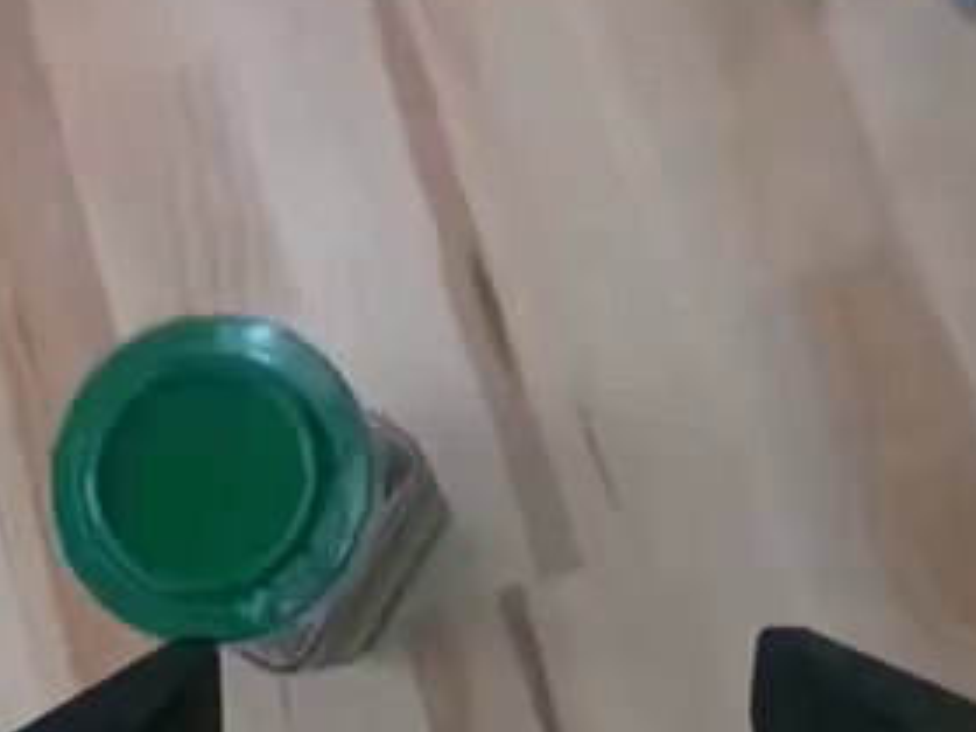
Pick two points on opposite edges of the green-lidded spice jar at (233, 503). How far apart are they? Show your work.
Real size ~ 4.2 cm
Edges: (155, 635), (321, 359)
Apparent size = sqrt((321 - 155)**2 + (635 - 359)**2) = 322 px
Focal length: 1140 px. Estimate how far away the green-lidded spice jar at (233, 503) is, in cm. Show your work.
Distance from the camera = focal length * real size / apparent size = 1140 * 4.2 / 322 = 14.9 cm
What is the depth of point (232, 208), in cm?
26.8
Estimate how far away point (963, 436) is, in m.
0.243
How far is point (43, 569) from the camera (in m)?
0.262
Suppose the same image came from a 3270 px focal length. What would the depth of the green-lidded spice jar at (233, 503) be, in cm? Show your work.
Distance from the camera = focal length * real size / apparent size = 3270 * 4.2 / 322 = 42.7 cm
